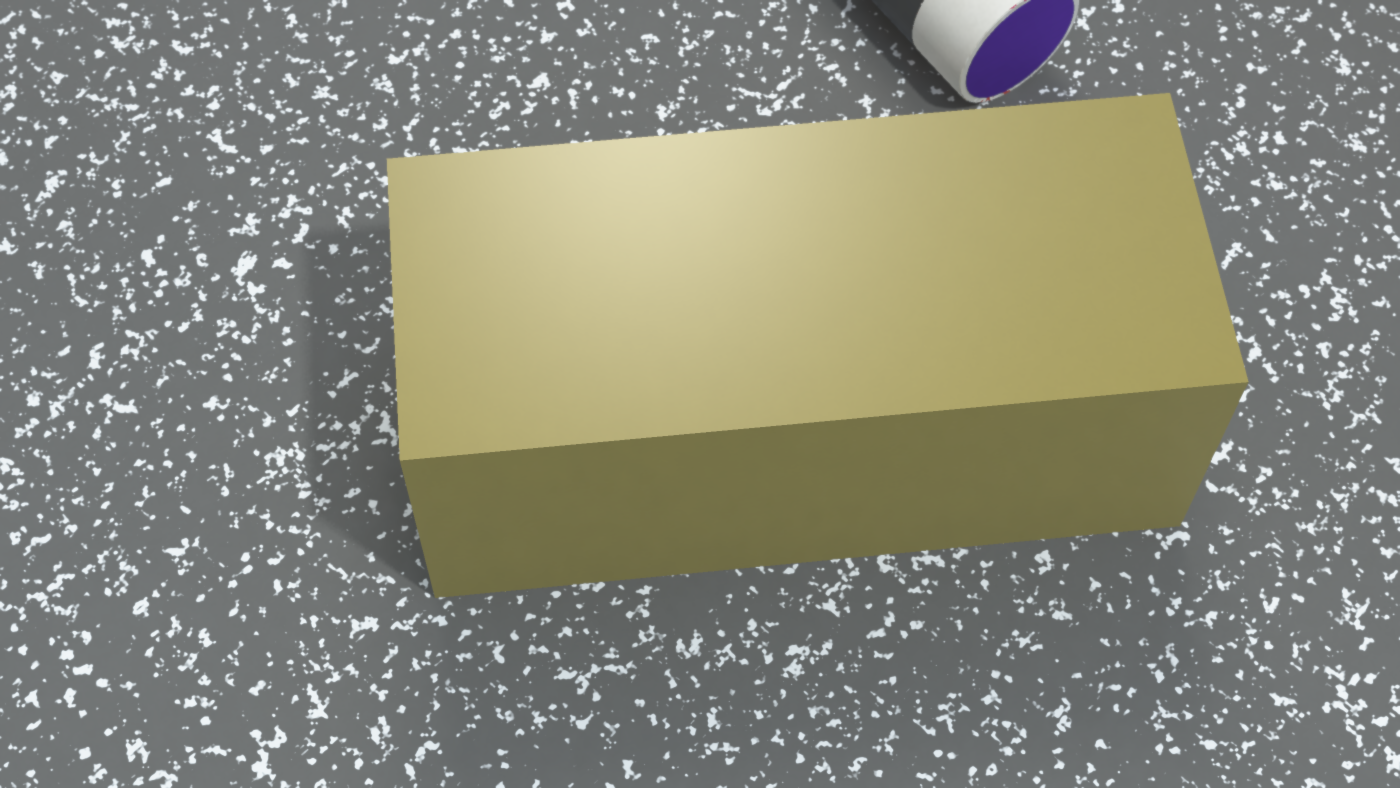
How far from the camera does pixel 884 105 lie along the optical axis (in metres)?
0.368

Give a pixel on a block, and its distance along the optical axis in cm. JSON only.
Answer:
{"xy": [804, 342], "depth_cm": 29.1}

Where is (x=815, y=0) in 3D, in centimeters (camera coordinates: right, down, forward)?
(2.1, -7.1, 38.0)

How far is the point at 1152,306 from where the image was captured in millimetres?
294

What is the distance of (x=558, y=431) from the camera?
0.284 metres

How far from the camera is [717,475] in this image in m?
0.296

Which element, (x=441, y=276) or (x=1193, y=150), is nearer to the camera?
(x=441, y=276)

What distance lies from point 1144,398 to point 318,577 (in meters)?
0.128

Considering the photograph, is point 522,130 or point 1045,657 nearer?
point 1045,657

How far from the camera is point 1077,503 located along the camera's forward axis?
31.7 cm

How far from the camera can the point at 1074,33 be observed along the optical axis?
0.376 metres

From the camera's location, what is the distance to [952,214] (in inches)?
11.89

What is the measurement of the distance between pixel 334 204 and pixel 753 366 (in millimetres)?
101

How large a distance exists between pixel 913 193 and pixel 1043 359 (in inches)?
1.27

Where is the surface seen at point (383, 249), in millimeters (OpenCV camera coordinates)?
(-53, -24, 353)

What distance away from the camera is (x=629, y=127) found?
1.199 ft

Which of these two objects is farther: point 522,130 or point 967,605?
point 522,130

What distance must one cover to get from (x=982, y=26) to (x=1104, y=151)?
49 mm
